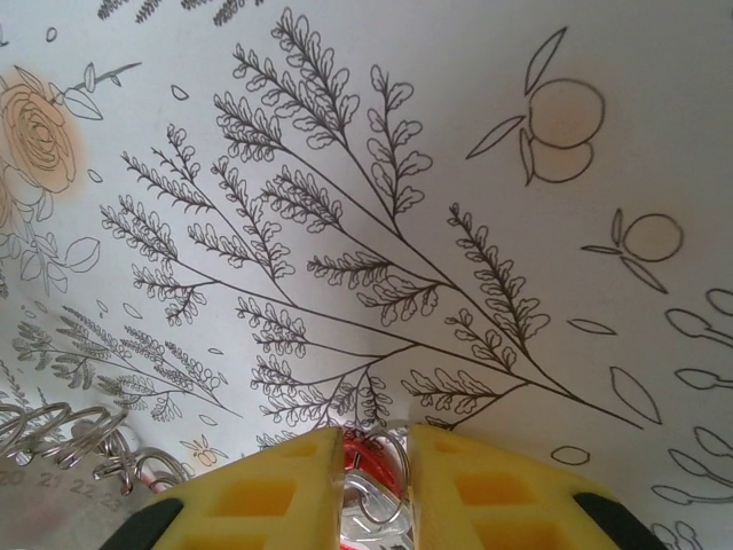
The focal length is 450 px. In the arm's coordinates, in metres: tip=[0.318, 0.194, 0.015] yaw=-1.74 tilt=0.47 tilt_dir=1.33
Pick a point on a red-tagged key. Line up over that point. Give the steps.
Red-tagged key: pixel (357, 474)
Where the gripper would land: (383, 433)
Offset right in the picture ~ -0.004 m
Offset up in the picture ~ -0.010 m
Picture right, in the arm's axes = (cos(yaw), sin(yaw)) = (cos(-1.74), sin(-1.74)) = (-0.168, -0.986)
Picture up, in the arm's axes = (-sin(yaw), cos(yaw)) = (0.986, -0.168)
Move = offset right * picture right + offset up * picture up = -0.004 * (-0.168, -0.986) + (-0.010) * (0.986, -0.168) = (-0.009, 0.006) m
Goal = tip + move = (0.318, 0.194) + (-0.009, 0.006) = (0.309, 0.200) m
Distance to move = sqrt((-0.009)**2 + 0.006**2) = 0.011 m
Lined up before the move (within 0.02 m)? 0.011 < 0.02, so yes
